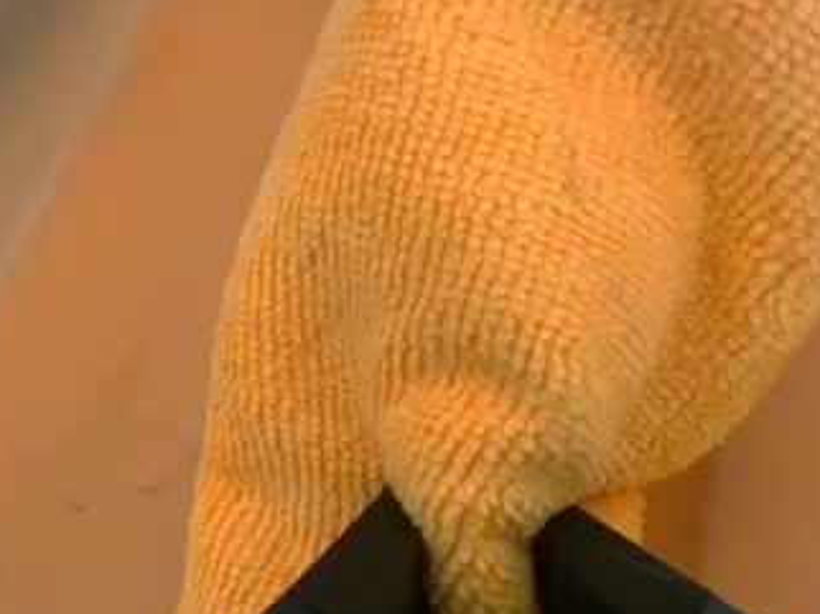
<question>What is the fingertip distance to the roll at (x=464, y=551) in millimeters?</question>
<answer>Around 18 mm to the roll.</answer>
